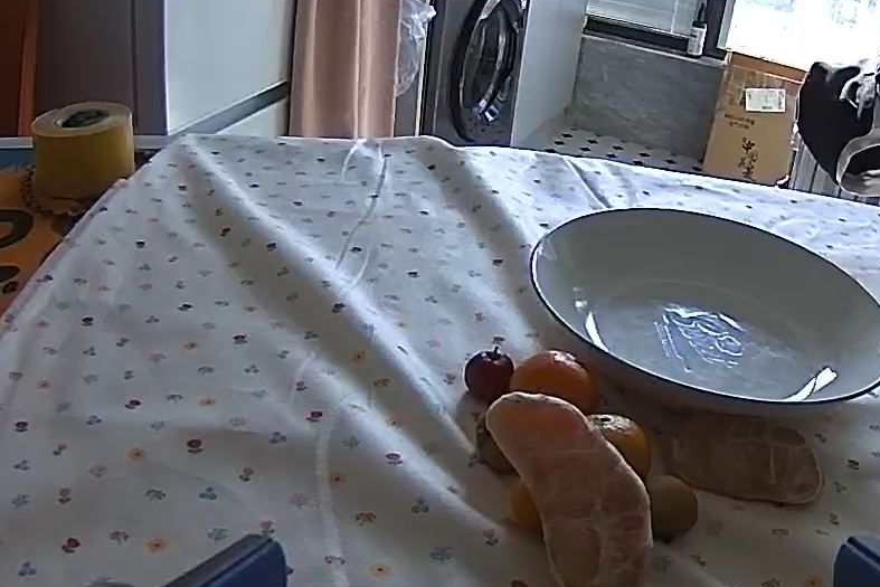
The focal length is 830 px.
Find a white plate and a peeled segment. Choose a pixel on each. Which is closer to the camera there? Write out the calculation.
White plate: pixel (706, 312), depth ~ 49.1 cm
Peeled segment: pixel (587, 494), depth ~ 30.7 cm
Depths: 30.7 < 49.1
Answer: peeled segment
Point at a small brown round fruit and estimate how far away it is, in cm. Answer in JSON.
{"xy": [674, 504], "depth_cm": 33.4}
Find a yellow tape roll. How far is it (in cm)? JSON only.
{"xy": [84, 141], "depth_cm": 50.4}
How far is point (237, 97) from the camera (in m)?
1.150
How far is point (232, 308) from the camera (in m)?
0.428
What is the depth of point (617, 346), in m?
0.441
